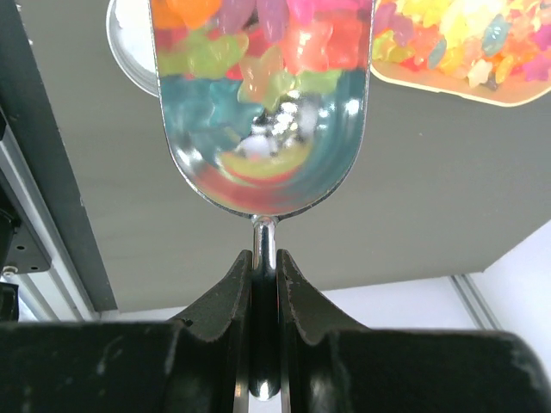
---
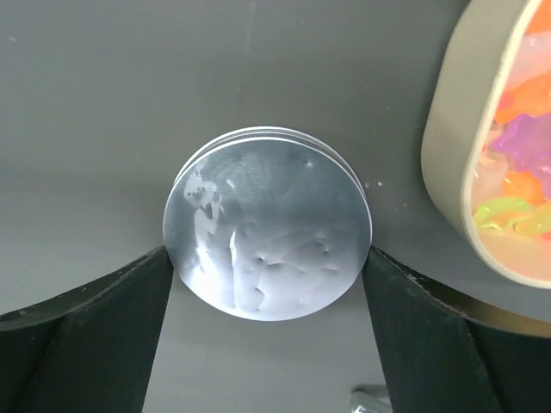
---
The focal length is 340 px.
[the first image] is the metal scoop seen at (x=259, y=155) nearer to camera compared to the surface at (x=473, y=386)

No

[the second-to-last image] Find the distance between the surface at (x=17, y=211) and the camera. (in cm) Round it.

30 cm

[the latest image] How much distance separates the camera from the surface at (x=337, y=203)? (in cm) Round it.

12 cm

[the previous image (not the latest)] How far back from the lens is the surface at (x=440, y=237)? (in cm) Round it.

54 cm

